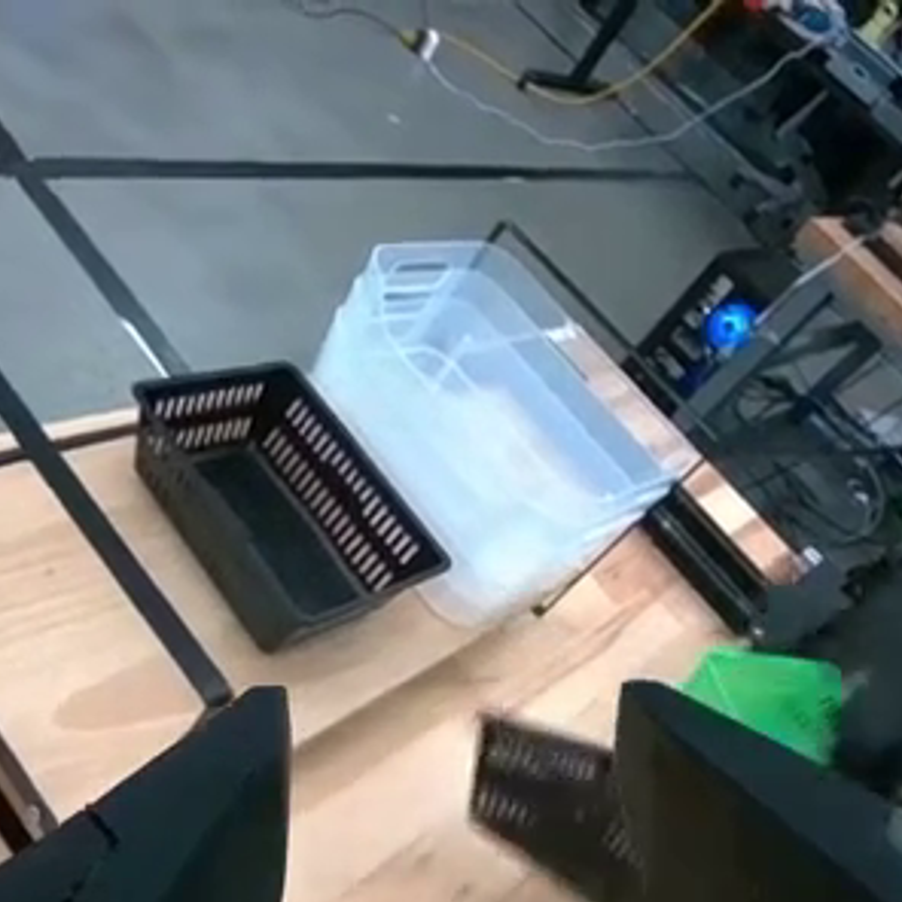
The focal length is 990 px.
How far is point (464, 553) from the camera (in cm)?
55.2
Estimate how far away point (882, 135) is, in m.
4.28
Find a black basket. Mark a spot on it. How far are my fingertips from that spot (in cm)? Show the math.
Where the fingertips would meet: at (454, 730), depth ≈ 11.0 cm
Black basket: at (297, 522), depth ≈ 54.6 cm
Forward = object depth − fingertip depth = 54.6 − 11.0 = 43.6 cm
Right of the fingertips ≈ -4.7 cm
Down from the fingertips ≈ -3.8 cm
Distance = √(forward² + right² + down²) = √(43.6² + (-4.7)² + (-3.8)²) = 44.0 cm
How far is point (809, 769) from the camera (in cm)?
8.1
